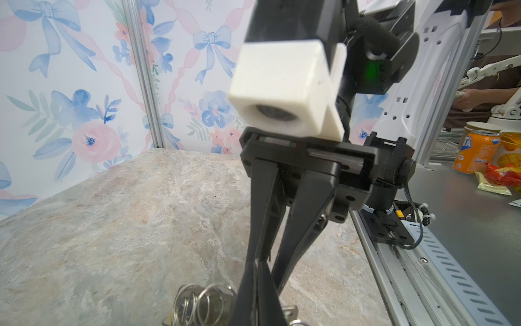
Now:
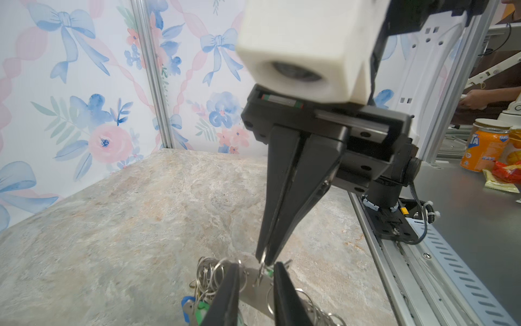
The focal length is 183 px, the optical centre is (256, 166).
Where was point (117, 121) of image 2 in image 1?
[104, 119]
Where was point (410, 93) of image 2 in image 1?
[407, 92]
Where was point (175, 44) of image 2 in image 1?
[167, 40]
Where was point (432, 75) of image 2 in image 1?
[428, 74]
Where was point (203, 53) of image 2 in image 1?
[196, 50]
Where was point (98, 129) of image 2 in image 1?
[83, 126]
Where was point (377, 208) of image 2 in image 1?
[372, 210]
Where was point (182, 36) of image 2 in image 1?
[174, 32]
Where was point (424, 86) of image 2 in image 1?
[420, 86]
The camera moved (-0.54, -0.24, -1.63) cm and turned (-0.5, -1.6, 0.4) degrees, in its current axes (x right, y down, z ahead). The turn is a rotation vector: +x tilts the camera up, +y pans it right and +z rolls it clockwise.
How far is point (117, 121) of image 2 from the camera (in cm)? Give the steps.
In image 1: (104, 119)
Lens distortion: small
Corrected for the turn = (104, 119) rotated by (0.5, 1.6, -0.4) degrees = (112, 119)
Disparity in x = 112 - 117 = -5 px, too small to triangulate
Depth by eye ≈ 62.2 cm
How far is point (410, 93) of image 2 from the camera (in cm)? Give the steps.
In image 1: (407, 92)
Lens distortion: small
Corrected for the turn = (407, 92) rotated by (0.5, 1.6, -0.4) degrees = (416, 87)
Disparity in x = 416 - 410 = 6 px, too small to triangulate
Depth by eye ≈ 32.9 cm
